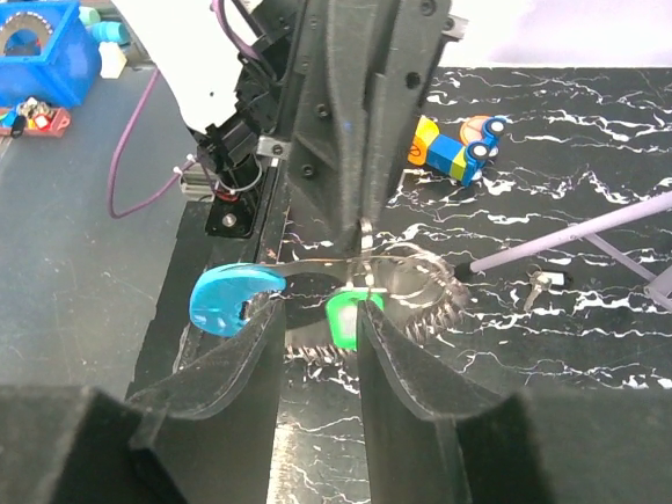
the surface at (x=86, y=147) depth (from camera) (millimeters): 762
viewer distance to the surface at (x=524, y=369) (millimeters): 519
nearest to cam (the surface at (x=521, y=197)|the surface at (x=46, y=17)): surface at (x=521, y=197)
